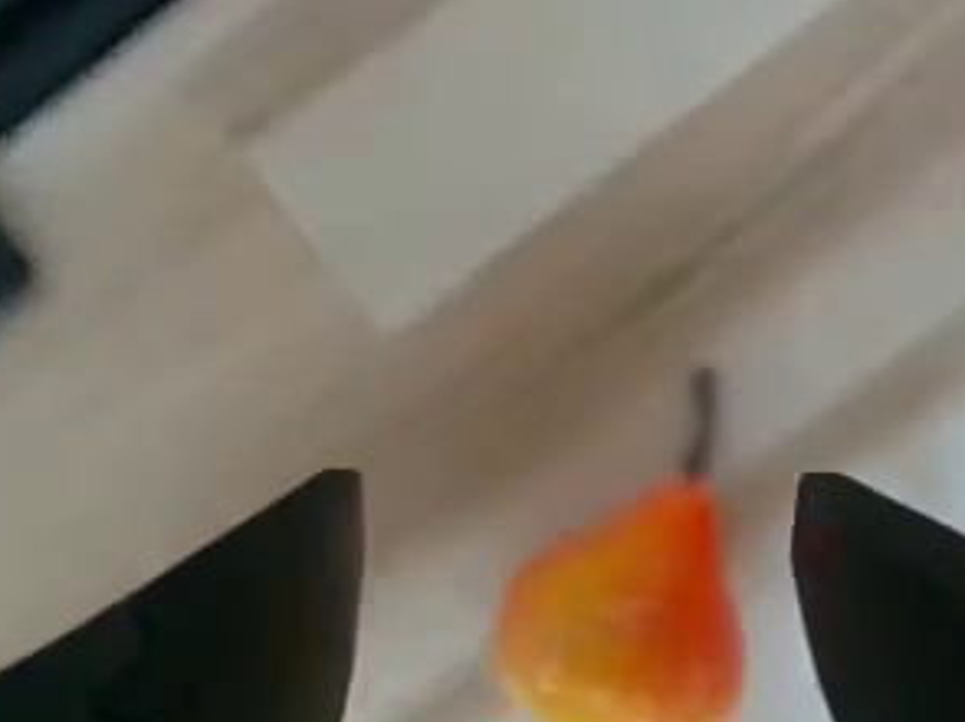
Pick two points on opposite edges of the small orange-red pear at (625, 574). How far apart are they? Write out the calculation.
Real size: about 2.8 cm
Edges: (507, 588), (726, 563)
Apparent size = sqrt((726 - 507)^2 + (588 - 563)^2) = 220 px
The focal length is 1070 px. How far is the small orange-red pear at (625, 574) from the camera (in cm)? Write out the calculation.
Depth = focal length * real size / apparent size = 1070 * 2.8 / 220 = 13.6 cm
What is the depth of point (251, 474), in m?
0.143
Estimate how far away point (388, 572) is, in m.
0.143
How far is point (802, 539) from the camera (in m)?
0.105
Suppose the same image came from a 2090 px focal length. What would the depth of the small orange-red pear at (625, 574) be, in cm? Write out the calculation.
Depth = focal length * real size / apparent size = 2090 * 2.8 / 220 = 26.6 cm
